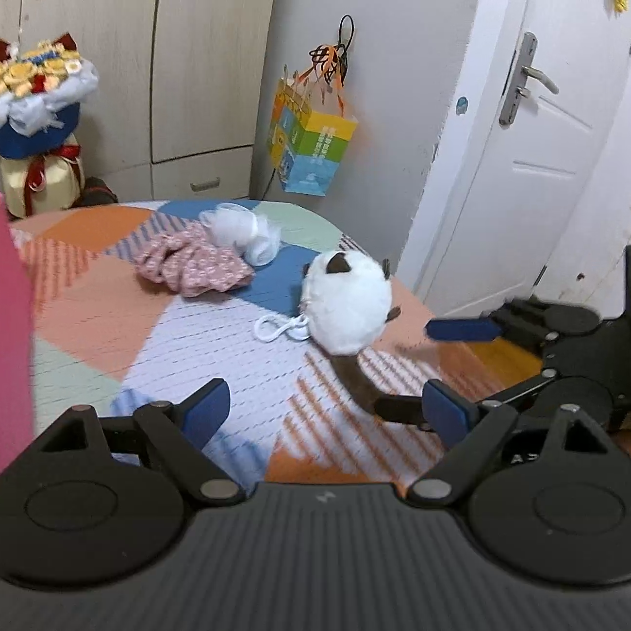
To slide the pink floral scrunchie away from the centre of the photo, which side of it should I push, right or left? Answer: right
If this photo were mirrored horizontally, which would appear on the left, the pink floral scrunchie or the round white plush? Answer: the round white plush
